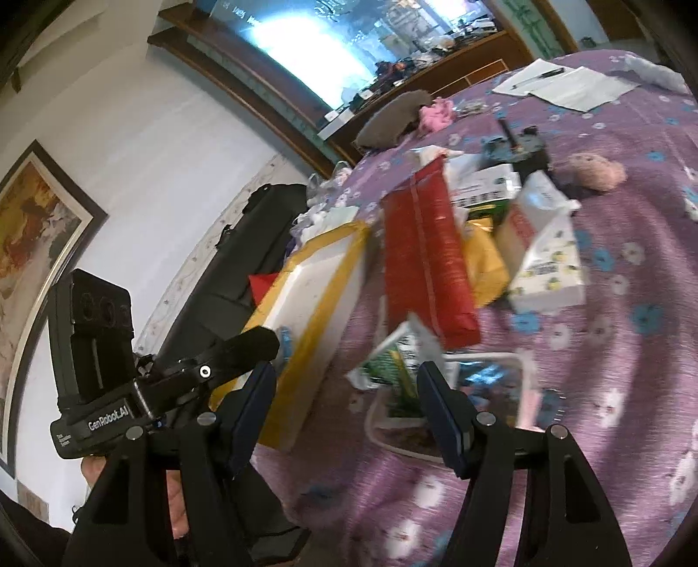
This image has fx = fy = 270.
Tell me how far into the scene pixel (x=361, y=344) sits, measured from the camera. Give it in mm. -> Roughly 259 mm.
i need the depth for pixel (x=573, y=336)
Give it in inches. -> Roughly 4.6 in.
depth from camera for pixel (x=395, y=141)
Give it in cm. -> Roughly 56.1 cm.
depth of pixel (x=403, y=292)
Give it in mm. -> Roughly 203 mm.
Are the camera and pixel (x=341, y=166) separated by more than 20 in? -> Yes.
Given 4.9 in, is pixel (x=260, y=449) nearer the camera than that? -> No.
